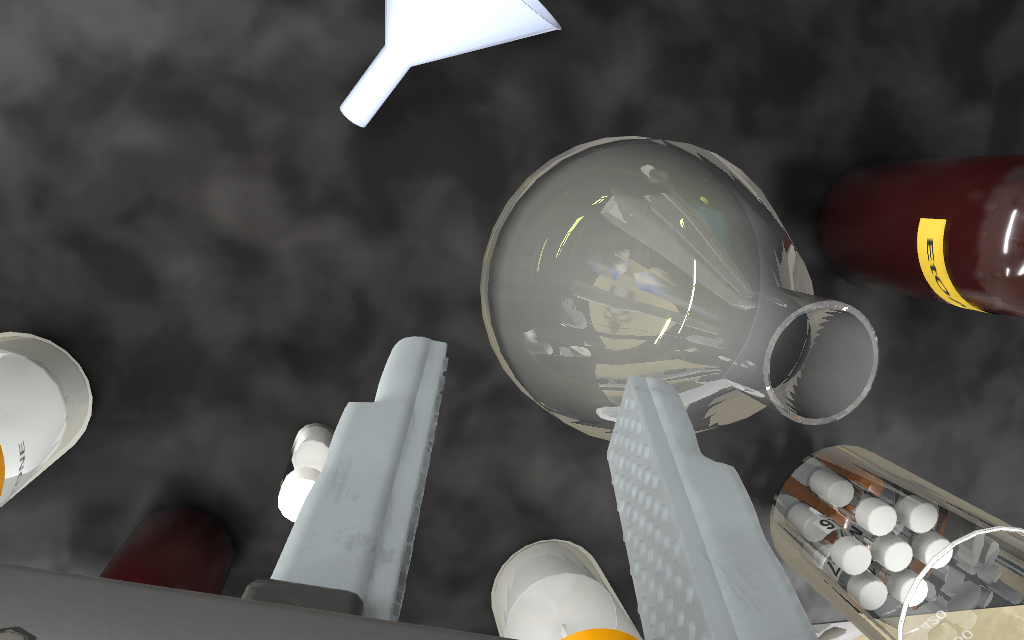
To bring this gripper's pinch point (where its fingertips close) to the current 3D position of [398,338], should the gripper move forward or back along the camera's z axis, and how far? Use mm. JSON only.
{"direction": "forward", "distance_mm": 258}

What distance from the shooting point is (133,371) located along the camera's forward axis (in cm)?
38.7

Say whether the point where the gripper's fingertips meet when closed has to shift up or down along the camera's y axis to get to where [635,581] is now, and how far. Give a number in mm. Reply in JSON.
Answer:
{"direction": "down", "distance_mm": 27}

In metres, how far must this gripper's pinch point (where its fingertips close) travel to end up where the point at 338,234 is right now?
0.27

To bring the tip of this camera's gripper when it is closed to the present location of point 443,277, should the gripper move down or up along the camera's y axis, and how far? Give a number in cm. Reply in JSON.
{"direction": "up", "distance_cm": 4.1}

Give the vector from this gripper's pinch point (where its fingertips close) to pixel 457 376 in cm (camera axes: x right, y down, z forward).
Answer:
(-3.5, 1.6, 26.8)

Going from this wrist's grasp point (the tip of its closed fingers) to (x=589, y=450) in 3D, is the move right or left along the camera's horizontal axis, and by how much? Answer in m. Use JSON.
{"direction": "right", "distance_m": 0.044}

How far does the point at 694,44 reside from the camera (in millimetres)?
411

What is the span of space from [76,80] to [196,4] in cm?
7.0

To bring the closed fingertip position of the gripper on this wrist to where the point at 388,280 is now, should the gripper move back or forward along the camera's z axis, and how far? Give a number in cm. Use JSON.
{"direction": "forward", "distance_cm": 25.1}

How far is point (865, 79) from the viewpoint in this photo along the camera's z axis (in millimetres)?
434

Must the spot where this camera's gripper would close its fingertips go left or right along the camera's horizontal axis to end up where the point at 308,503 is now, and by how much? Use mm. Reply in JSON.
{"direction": "left", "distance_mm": 30}

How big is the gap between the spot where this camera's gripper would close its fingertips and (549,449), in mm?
294

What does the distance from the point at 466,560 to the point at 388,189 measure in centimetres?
22.7

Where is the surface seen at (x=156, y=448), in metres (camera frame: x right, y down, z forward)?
(-0.195, 0.070, 0.396)

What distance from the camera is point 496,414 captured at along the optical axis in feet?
1.41

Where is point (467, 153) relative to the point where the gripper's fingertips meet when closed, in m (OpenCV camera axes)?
(-0.028, -0.109, 0.247)

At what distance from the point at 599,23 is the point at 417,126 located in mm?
116

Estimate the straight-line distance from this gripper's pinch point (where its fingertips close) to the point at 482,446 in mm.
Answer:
285

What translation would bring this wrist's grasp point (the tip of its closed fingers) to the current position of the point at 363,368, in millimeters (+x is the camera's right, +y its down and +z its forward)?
(-88, 11, 257)
